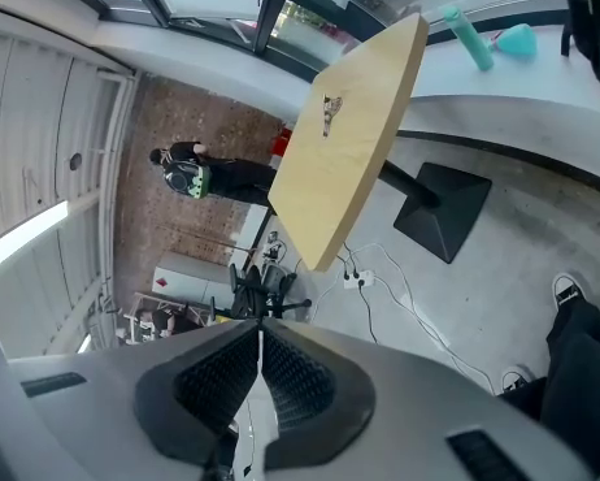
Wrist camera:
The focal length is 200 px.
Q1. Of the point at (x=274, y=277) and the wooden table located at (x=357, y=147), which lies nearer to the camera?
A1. The wooden table located at (x=357, y=147)

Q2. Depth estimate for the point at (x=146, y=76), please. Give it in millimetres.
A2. 1683 millimetres

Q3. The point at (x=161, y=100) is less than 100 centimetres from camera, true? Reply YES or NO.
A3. NO

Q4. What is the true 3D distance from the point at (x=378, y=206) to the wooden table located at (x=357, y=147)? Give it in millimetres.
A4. 1001 millimetres

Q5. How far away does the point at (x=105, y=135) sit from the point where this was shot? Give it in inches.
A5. 73.4 inches

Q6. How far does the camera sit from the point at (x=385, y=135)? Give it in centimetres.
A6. 34.1 centimetres

